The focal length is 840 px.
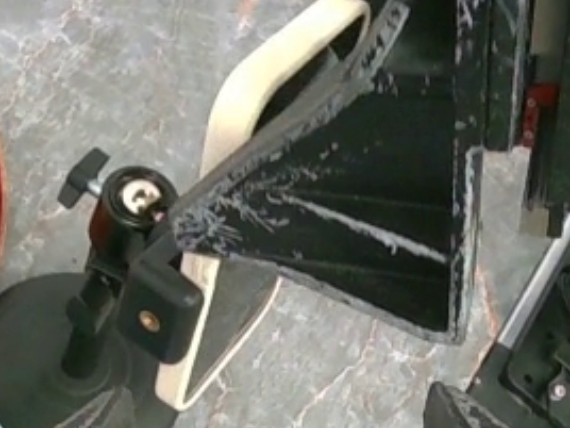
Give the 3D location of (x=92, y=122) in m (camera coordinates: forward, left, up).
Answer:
(0.509, 0.115, 0.054)

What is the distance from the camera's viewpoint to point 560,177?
174mm

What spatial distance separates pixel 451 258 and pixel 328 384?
311 millimetres

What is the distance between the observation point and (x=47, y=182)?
0.48 m

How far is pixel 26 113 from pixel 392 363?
0.26m

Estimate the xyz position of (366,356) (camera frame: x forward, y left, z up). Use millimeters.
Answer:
(491, -49, -85)

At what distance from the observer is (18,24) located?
52.8 centimetres

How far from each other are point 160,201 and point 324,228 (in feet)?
0.35

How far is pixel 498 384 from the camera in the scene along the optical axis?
0.51 m

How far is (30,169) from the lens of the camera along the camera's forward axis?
477 millimetres

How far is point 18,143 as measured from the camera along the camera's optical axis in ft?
1.59

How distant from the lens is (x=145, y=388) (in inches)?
16.32

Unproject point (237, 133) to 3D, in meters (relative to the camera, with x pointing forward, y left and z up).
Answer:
(0.212, 0.012, 0.020)

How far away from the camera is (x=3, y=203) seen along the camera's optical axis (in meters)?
0.43

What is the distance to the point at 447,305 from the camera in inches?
7.16
